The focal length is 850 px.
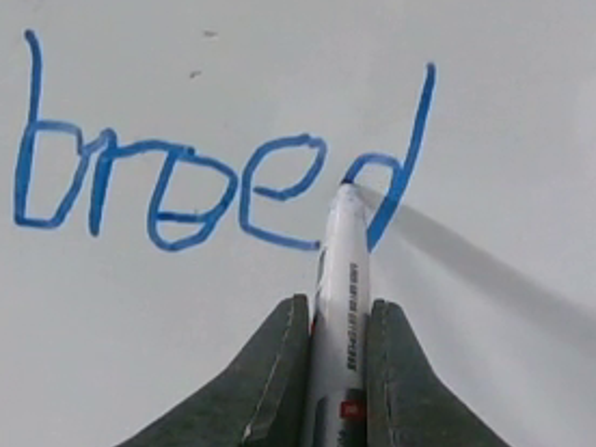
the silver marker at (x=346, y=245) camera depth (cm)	16
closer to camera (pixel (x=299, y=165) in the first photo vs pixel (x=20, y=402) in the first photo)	pixel (x=299, y=165) in the first photo
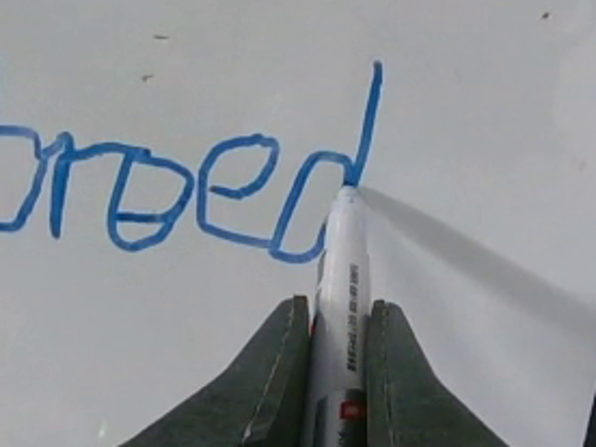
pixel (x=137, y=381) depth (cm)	23
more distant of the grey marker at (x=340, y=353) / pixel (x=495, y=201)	pixel (x=495, y=201)
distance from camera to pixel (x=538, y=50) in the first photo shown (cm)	17
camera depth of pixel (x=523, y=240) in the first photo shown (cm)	19
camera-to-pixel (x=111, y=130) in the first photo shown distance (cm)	20
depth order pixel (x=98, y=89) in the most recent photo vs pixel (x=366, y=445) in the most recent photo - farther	pixel (x=98, y=89) in the most recent photo
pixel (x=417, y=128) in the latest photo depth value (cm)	19
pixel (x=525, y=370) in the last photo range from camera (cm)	21
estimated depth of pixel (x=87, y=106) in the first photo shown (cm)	20
